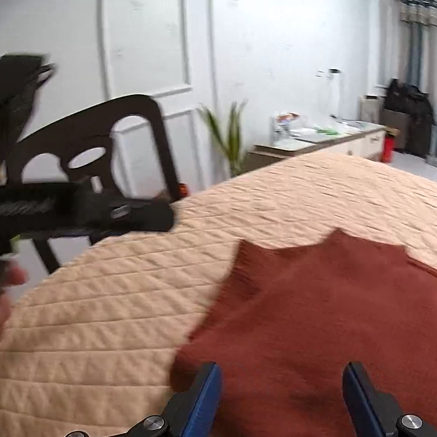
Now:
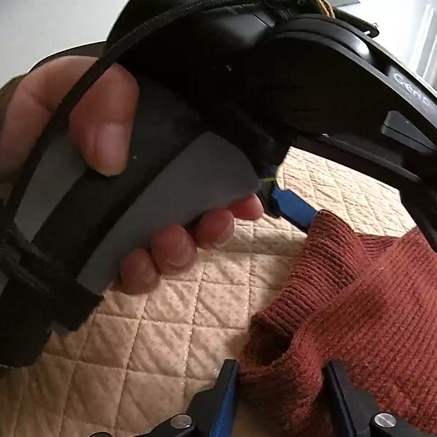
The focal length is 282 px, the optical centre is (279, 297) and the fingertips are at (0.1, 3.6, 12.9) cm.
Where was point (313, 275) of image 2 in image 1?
[227, 296]
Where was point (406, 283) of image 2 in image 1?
[314, 284]
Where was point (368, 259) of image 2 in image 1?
[281, 270]
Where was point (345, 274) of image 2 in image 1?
[253, 290]
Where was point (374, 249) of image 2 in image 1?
[293, 259]
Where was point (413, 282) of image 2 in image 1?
[323, 281]
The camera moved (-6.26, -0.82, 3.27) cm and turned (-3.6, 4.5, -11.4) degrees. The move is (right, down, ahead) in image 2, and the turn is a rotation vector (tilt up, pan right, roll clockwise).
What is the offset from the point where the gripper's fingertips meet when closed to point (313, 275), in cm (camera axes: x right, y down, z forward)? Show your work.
Same point in image 1: (227, 296)
Lens distortion: small
With the camera's turn undone = (227, 296) rotated by (3.6, -4.5, 11.4) degrees = (207, 265)
Parallax in x = 207 - 313 = -106 px
Pixels from centre = 207 - 279 = -72 px
Depth = (focal length * move right - pixels from centre * move ahead) / parallax = (282 * (-6.26) - (-72) * 3.27) / (-106) = (-1765.32 - (-235.44)) / (-106) = -1529.88 / (-106) = 14.4 cm
Right of the camera = (x - centre x) * depth / focal length = (313 - 279) * 14.4 / 282 = 1.7 cm
Down from the camera = (y - centre y) * depth / focal length = (275 - 297) * 14.4 / 282 = -1.1 cm
From the fingertips = (right, down, depth) - fingertips = (1.7, -1.1, 14.4) - (0.1, 3.6, 12.9) = (1.6, -4.7, 1.5) cm
Between the fingers? no
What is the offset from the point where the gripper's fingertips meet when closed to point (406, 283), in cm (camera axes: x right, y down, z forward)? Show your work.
Same point in image 1: (314, 284)
Lens distortion: too large to triangulate
Depth by eye ~ 15.1 cm
Right of the camera ~ 7.3 cm
Down from the camera ~ -0.8 cm
From the fingertips = (right, down, depth) - fingertips = (7.3, -0.8, 15.1) - (0.1, 3.6, 12.9) = (7.2, -4.4, 2.2) cm
Between the fingers? no
